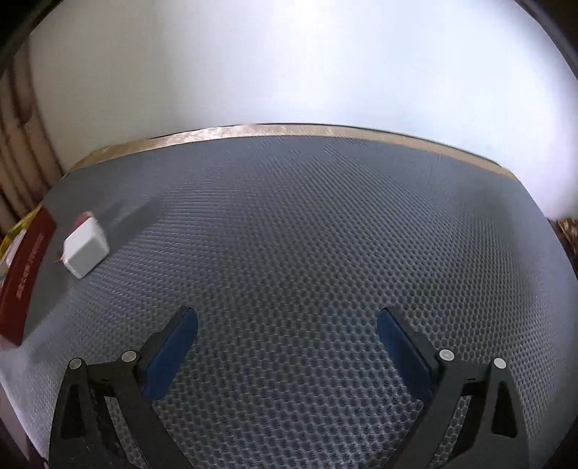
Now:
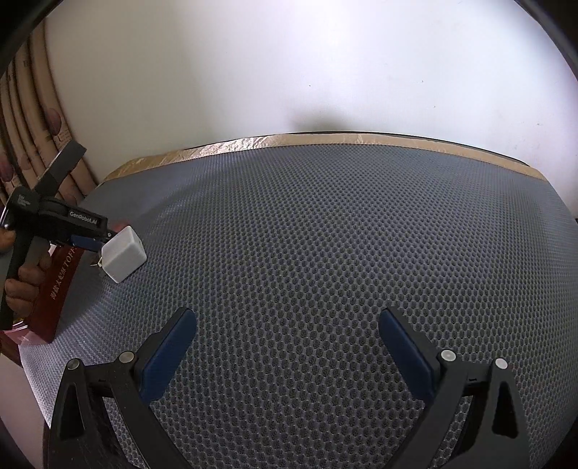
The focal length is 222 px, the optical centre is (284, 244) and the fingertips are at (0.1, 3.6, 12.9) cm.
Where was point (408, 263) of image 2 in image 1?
[393, 258]
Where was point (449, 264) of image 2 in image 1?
[432, 258]
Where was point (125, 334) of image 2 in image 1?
[90, 335]
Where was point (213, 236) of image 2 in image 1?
[185, 230]
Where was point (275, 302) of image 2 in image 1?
[267, 301]
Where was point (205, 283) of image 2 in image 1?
[181, 280]
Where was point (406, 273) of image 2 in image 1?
[392, 268]
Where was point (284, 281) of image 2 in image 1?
[276, 278]
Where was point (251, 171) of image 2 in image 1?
[220, 161]
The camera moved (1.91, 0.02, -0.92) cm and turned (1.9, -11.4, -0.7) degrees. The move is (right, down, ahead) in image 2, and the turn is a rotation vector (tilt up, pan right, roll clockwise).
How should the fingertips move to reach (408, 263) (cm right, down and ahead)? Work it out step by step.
Same point in image 1: (393, 258)
Lens distortion: too large to triangulate
Estimated depth ≈ 15.0 cm
Right of the camera ≈ 9.5 cm
Down from the camera ≈ 1.5 cm
Offset = (right, down, depth) - fingertips = (9.5, 1.5, 15.0) - (0.1, 3.6, 12.9) = (9.4, -2.1, 2.1) cm
Between the fingers? no
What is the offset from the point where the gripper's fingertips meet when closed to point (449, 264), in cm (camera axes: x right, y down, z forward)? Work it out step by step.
Same point in image 1: (432, 258)
Lens distortion: too large to triangulate
Estimated depth ≈ 13.7 cm
Right of the camera ≈ 12.9 cm
Down from the camera ≈ 1.5 cm
Offset = (right, down, depth) - fingertips = (12.9, 1.5, 13.7) - (0.1, 3.6, 12.9) = (12.8, -2.1, 0.8) cm
Between the fingers? no
